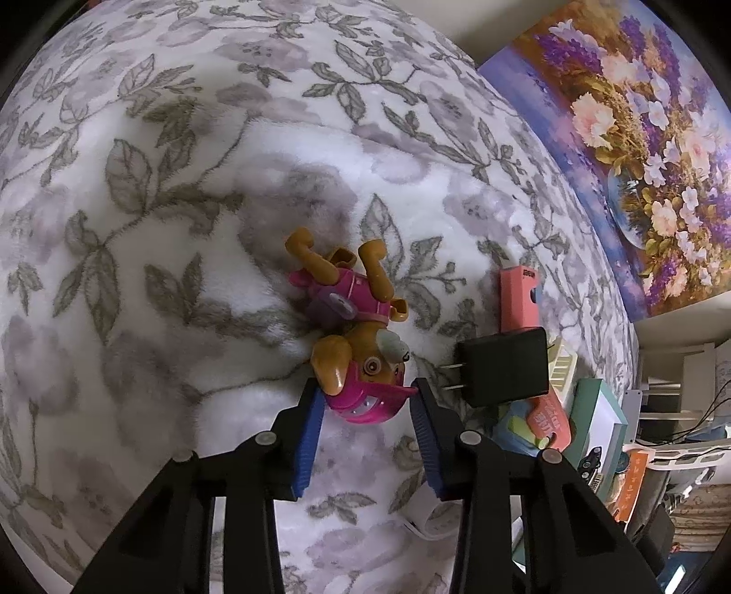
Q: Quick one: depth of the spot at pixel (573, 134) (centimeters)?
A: I'd say 24.5 cm.
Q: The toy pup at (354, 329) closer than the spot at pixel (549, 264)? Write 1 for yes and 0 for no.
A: 1
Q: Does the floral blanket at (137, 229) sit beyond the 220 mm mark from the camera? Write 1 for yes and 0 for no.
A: 0
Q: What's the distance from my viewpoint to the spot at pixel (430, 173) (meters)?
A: Roughly 0.155 m from the viewpoint.
